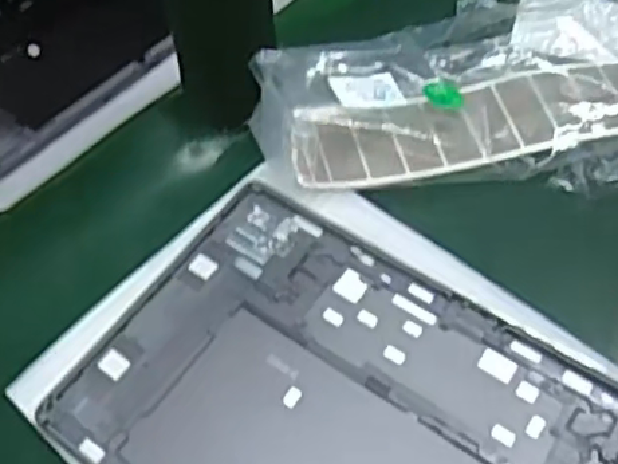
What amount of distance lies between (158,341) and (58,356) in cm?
4.9

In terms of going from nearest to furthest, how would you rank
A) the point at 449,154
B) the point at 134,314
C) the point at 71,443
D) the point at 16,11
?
the point at 71,443 < the point at 134,314 < the point at 449,154 < the point at 16,11

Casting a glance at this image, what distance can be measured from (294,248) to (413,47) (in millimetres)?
147

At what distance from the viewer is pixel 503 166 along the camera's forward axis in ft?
1.536

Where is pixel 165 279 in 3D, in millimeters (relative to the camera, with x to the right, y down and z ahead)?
(-73, 24, 436)

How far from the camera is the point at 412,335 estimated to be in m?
0.417

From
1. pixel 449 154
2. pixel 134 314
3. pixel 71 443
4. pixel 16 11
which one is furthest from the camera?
pixel 16 11

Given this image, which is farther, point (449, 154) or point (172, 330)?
point (449, 154)

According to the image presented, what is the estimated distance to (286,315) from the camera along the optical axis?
0.422 metres

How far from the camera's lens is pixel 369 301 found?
0.428 m

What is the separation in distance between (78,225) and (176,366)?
107mm

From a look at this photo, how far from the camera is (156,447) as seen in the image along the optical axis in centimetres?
38.6

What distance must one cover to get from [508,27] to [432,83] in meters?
0.072

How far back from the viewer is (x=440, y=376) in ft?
1.328

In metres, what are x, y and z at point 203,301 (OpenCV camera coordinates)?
(-0.053, 0.034, 0.428)

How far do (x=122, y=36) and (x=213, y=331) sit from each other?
9.36 inches

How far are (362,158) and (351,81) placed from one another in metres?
0.045

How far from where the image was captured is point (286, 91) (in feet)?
1.521

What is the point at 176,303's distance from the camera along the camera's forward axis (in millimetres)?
427

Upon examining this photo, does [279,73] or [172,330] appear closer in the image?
[172,330]

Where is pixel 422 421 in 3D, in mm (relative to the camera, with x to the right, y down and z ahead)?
(50, 84, 392)

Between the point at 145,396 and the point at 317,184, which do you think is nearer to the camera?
the point at 145,396

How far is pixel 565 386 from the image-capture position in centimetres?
40.1
